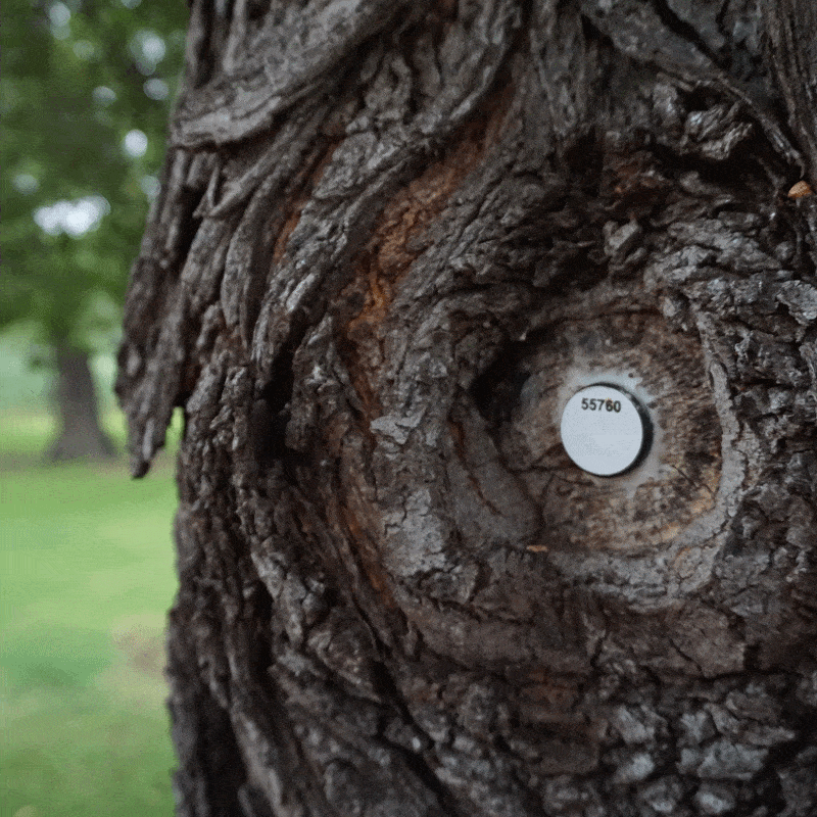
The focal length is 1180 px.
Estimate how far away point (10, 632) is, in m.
0.55
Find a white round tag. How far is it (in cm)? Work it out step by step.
Location: (604, 430)
Endpoints: (581, 390), (626, 470)
Size in pixels = sqrt((626 - 581)^2 + (470 - 390)^2) = 92 px
Real size: about 3.0 cm
Distance from the camera = focal length * real size / size in pixels = 1180 * 3.0 / 92 = 38.5 cm
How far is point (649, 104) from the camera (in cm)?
37.3
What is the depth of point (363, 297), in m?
0.39
